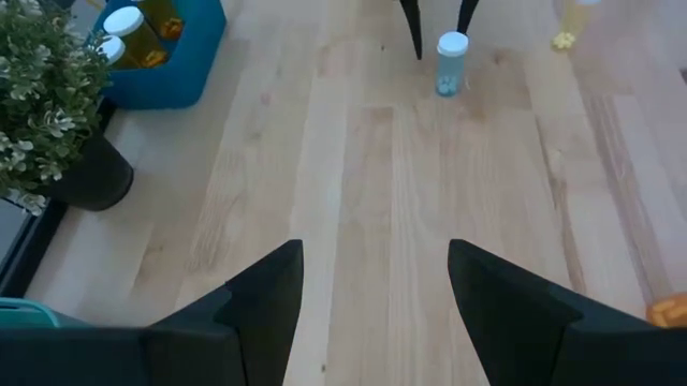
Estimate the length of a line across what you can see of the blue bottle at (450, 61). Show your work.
Physical size ≈ 6.5 cm
Opposite edges: (444, 97), (455, 32)
Size in pixels = √((455 − 444)² + (97 − 32)²) = 66 px
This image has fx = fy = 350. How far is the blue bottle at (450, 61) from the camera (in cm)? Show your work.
Depth = focal length × physical size / size in pixels = 350 × 6.5 / 66 = 34.5 cm
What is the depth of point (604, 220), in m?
0.284
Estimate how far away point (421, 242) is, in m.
0.299
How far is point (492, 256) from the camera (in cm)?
9.2
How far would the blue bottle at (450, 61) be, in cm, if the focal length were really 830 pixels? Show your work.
Depth = focal length × physical size / size in pixels = 830 × 6.5 / 66 = 81.7 cm
